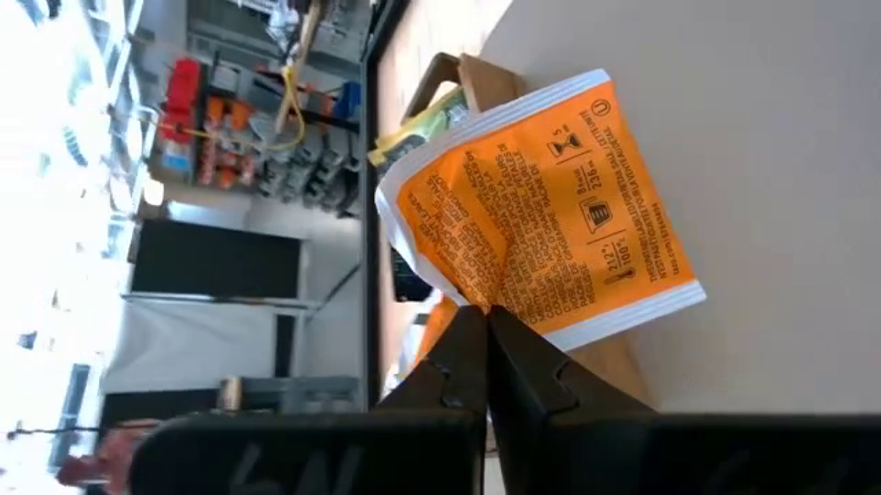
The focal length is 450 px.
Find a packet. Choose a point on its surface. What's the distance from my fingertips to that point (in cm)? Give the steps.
Where the fingertips would meet: at (485, 329), depth ≈ 11.0 cm
Packet: at (521, 206), depth ≈ 11.1 cm
Ahead = object depth − fingertip depth = 11.1 − 11.0 = 0.1 cm
Right of the fingertips ≈ 0.9 cm
Down from the fingertips ≈ -3.0 cm
Straight-line distance = √(ahead² + right² + down²) = √(0.1² + 0.9² + (-3.0)²) = 3.1 cm
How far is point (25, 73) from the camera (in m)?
3.779
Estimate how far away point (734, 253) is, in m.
0.171
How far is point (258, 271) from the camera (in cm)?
459.0
